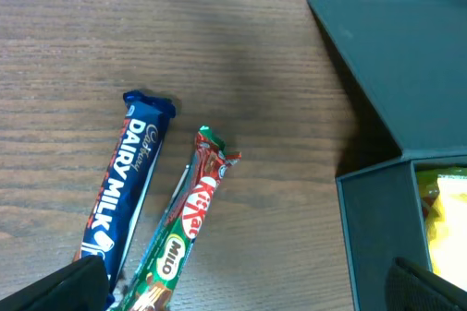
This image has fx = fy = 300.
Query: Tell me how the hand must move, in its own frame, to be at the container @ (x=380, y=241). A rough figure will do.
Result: 9 centimeters right, 6 centimeters down, 9 centimeters forward
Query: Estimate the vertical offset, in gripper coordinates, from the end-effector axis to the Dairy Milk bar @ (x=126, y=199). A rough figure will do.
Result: 3 centimeters down
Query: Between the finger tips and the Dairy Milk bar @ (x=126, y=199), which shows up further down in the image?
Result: the finger tips
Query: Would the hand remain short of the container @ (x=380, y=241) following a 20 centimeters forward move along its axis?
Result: no
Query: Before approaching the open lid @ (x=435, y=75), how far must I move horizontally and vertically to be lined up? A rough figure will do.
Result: 14 centimeters right, 4 centimeters up
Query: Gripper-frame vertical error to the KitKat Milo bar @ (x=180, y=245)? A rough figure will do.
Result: 5 centimeters down
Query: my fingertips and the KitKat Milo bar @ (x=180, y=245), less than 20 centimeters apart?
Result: yes
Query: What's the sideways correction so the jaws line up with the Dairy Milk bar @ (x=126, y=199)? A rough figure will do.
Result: 7 centimeters left
